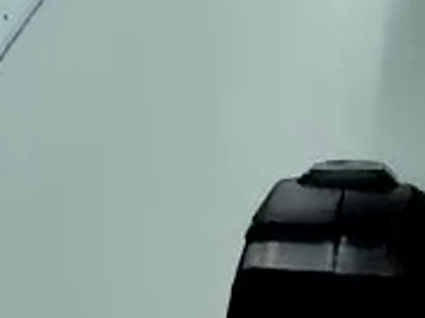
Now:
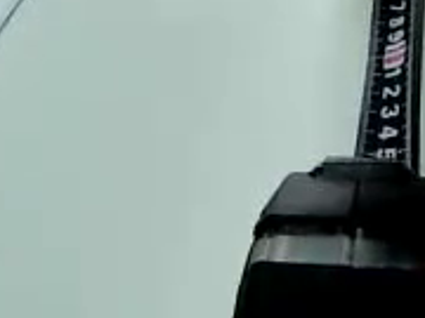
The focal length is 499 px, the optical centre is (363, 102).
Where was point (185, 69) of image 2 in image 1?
[203, 73]
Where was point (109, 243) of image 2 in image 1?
[124, 238]
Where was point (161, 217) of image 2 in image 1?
[175, 215]
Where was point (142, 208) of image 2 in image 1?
[157, 205]
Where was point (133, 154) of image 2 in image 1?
[150, 153]
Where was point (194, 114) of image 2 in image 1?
[211, 116]
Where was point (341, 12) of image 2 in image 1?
[356, 23]
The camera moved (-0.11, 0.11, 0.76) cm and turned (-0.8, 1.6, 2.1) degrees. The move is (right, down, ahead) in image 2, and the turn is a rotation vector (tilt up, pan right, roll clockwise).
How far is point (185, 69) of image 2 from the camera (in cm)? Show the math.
Match in image 1: (203, 73)
Lens distortion: too large to triangulate
Depth: about 22.4 cm
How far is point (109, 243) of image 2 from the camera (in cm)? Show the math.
Match in image 1: (124, 238)
Lens distortion: too large to triangulate
Depth: about 17.0 cm
